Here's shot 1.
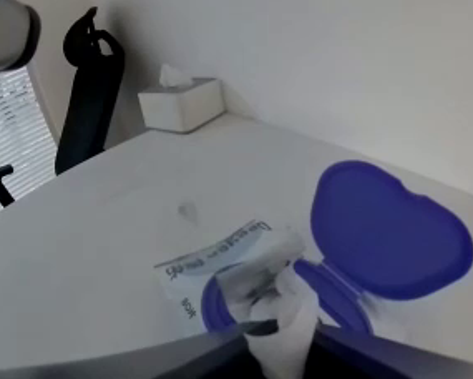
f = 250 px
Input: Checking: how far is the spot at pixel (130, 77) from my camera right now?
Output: around 74 centimeters
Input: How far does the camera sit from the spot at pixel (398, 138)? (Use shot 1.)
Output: around 27 centimeters
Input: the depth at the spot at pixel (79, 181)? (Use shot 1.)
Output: around 35 centimeters
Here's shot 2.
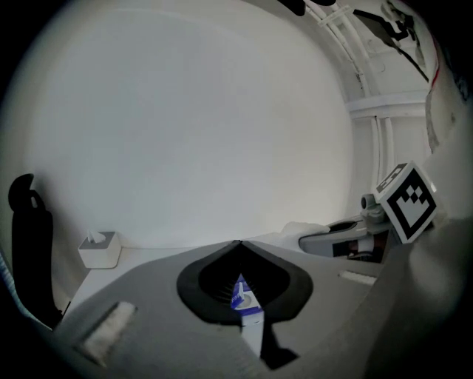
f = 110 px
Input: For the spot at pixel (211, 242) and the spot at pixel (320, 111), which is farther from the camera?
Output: the spot at pixel (320, 111)
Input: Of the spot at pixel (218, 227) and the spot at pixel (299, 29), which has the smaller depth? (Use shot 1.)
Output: the spot at pixel (218, 227)
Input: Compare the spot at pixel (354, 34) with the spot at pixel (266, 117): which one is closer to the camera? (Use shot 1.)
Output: the spot at pixel (354, 34)
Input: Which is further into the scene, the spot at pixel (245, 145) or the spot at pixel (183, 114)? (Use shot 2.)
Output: the spot at pixel (245, 145)
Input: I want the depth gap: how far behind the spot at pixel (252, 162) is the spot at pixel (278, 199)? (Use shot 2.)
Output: around 9 centimeters
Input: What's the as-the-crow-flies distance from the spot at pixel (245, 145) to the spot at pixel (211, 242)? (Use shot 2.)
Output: around 41 centimeters
